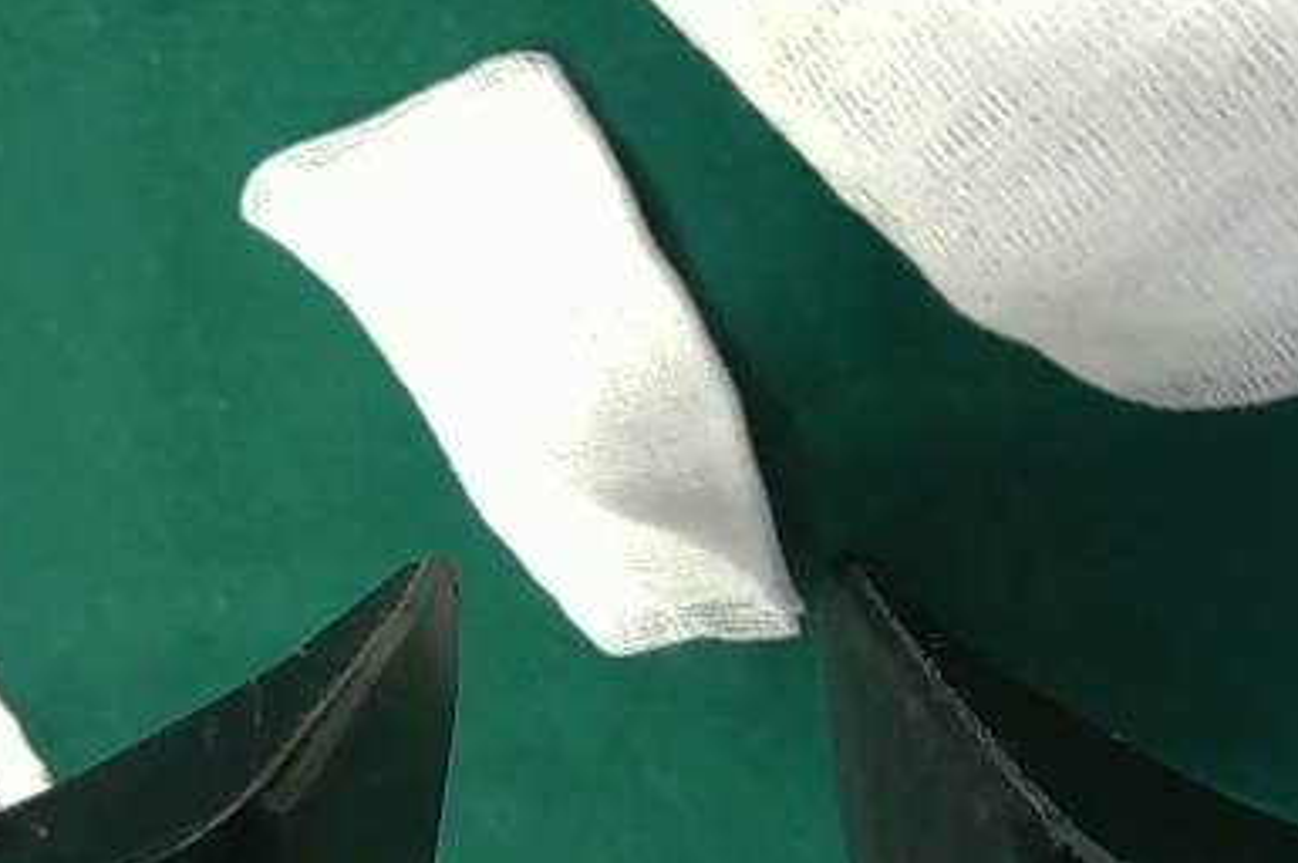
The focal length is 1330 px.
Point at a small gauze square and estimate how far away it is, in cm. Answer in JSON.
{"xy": [544, 348], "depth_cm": 14.9}
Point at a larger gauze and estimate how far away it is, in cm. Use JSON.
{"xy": [1164, 45], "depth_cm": 9.2}
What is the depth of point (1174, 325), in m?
0.105
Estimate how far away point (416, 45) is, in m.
0.138
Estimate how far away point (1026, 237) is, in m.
0.107
